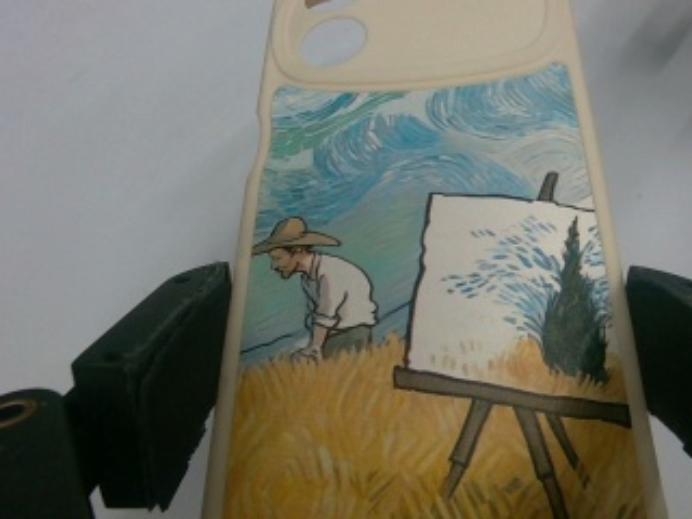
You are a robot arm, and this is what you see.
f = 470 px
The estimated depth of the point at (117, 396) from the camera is 64mm.
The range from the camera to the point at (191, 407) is 77mm.
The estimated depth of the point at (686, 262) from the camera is 179mm.
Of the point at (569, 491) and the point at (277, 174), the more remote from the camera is the point at (277, 174).
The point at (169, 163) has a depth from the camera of 216mm.
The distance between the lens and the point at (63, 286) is 195mm.
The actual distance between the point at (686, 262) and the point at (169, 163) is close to 225mm.
